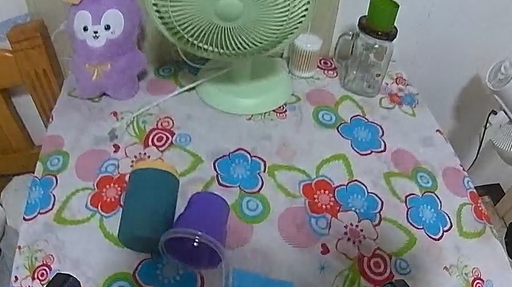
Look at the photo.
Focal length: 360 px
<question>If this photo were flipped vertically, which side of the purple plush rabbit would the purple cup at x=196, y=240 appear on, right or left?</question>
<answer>right</answer>
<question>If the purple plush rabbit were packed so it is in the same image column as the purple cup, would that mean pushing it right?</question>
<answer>yes</answer>
